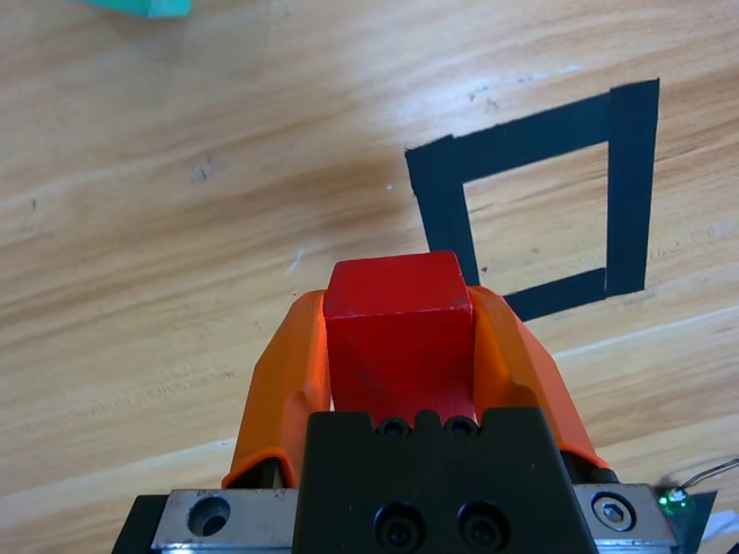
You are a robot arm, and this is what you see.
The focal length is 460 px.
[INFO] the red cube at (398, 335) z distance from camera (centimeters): 12.3
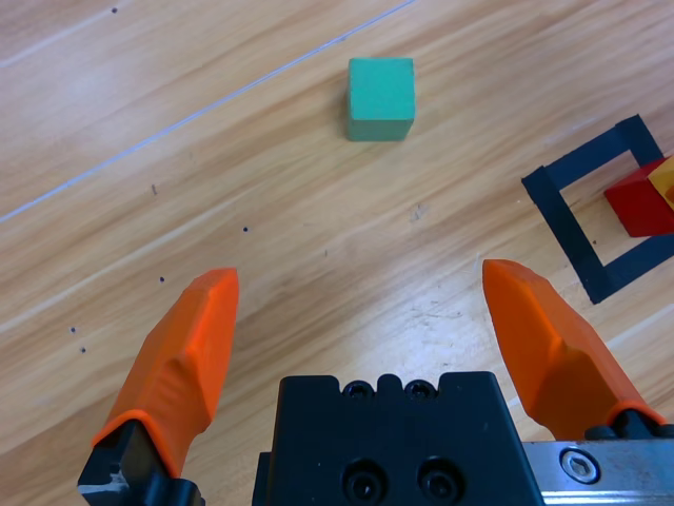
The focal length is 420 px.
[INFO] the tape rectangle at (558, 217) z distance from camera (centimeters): 29.6
